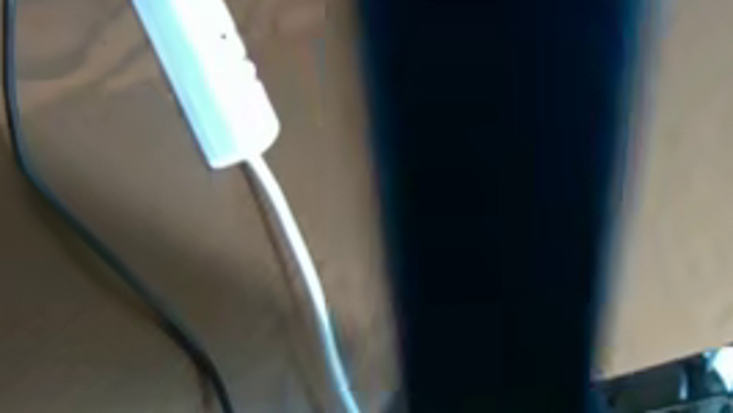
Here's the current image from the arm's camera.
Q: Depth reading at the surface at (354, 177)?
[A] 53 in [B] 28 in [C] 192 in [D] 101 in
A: [B] 28 in
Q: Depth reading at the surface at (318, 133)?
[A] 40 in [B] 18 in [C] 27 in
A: [C] 27 in
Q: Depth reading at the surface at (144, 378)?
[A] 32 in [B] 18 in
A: [B] 18 in
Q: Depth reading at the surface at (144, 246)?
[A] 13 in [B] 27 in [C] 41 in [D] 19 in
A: [D] 19 in
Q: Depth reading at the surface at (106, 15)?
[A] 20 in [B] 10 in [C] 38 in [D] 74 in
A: [A] 20 in
